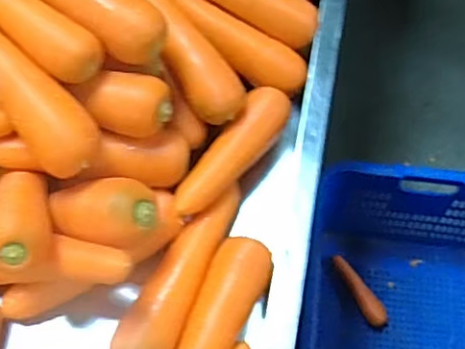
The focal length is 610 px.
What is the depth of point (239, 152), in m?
0.502
